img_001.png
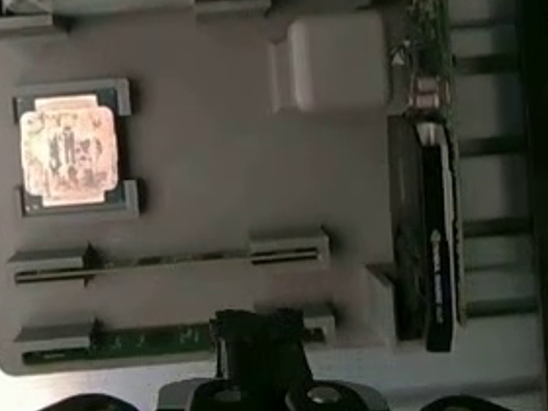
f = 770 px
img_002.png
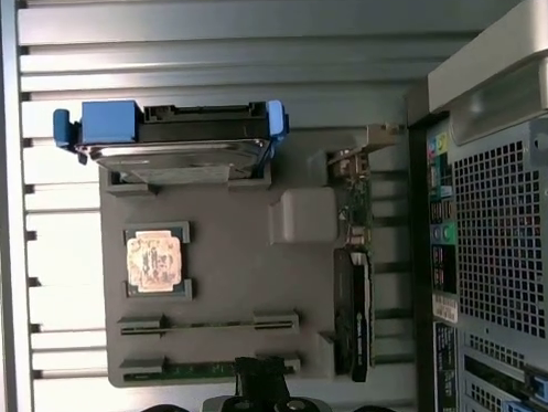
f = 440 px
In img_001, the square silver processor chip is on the left.
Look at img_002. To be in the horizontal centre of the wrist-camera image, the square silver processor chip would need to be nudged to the right.
